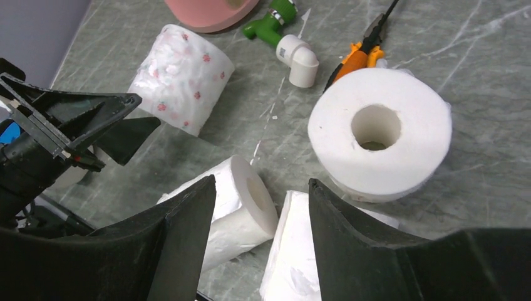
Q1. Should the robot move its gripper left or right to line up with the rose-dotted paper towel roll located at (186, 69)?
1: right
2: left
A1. 2

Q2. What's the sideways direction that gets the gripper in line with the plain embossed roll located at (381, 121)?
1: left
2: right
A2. 2

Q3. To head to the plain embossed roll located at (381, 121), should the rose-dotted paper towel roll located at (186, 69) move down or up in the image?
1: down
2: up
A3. 1

